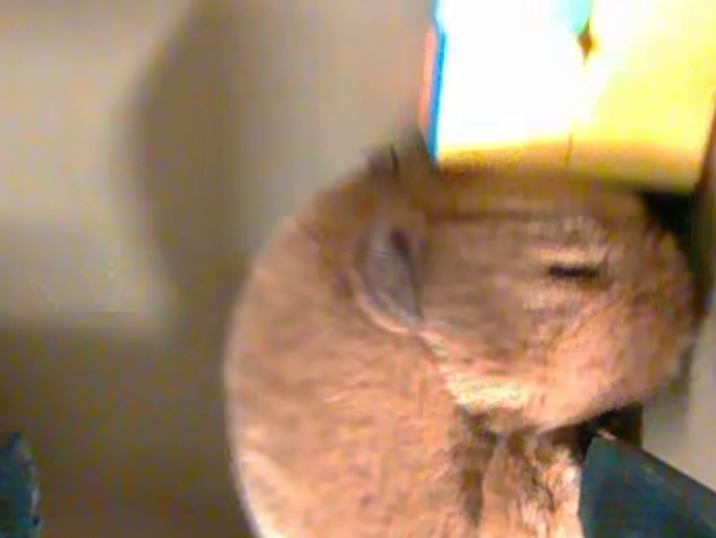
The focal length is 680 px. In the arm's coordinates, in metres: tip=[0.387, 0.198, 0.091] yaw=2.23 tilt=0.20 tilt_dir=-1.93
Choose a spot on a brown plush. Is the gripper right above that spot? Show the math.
Brown plush: at (463, 310)
Where the gripper would land: (334, 376)
Gap right in the picture ≈ 0.022 m
Gap up in the picture ≈ 0.015 m
Picture right, in the arm's axes = (cos(yaw), sin(yaw)) = (cos(2.23), sin(2.23)) = (-0.612, 0.790)
Picture up, in the arm's axes = (-sin(yaw), cos(yaw)) = (-0.790, -0.612)
Move = gap right · picture right + gap up · picture up = 0.022 · (-0.612, 0.790) + 0.015 · (-0.790, -0.612) = (-0.025, 0.008) m
New position = tip + move = (0.387, 0.198) + (-0.025, 0.008) = (0.362, 0.206) m
Length of the move = √((-0.025)² + 0.008²) = 0.026 m
Lined up (within 0.02 m)? 0.026 ≥ 0.02, so no
